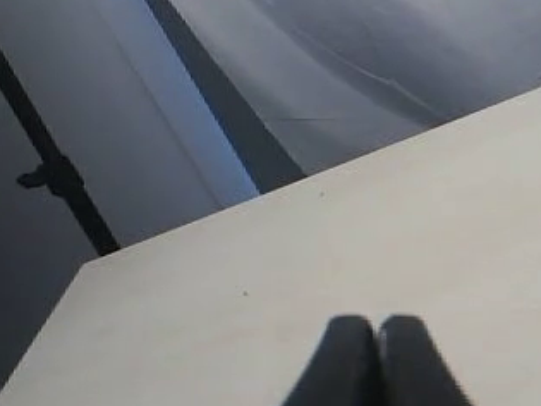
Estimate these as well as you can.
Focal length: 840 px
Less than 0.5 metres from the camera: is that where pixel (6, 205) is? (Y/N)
N.

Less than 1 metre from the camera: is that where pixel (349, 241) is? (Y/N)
Y.

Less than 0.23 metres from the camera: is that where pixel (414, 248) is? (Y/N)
N.

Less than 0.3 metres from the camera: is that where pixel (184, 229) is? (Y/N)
N.

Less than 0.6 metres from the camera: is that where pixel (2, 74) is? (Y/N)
N.

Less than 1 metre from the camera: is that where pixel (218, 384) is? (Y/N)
Y.

